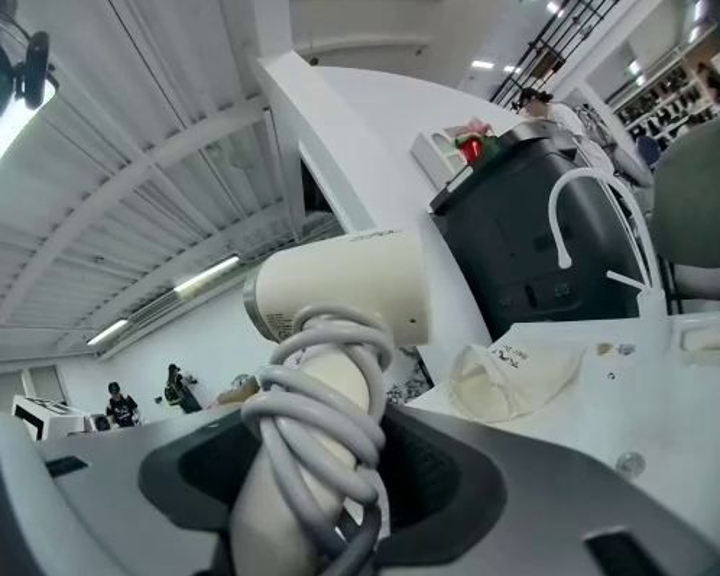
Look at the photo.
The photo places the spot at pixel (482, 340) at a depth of 0.86 m.
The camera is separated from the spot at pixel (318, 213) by 3.70 m.
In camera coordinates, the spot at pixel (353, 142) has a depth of 0.88 m.
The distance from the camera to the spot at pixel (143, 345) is 3.09 m.
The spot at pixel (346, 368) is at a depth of 0.09 m.
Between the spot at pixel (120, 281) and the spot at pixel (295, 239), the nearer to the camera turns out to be the spot at pixel (120, 281).
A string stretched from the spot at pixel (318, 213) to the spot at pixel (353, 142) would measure 2.97 m.
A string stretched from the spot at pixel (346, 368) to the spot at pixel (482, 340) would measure 0.95 m.
